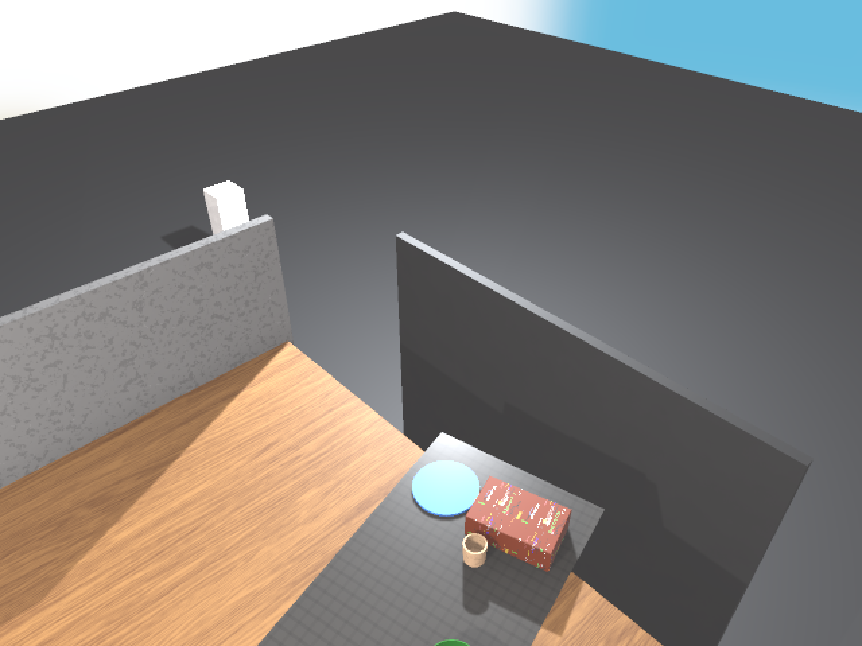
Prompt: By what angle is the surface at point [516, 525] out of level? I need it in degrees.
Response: 0

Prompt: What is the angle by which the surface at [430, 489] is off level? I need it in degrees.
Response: 0

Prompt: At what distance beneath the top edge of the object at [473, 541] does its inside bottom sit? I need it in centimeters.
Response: 3

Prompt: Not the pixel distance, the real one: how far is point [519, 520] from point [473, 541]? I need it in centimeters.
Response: 7

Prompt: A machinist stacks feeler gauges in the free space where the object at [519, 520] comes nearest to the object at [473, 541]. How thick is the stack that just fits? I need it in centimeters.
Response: 1

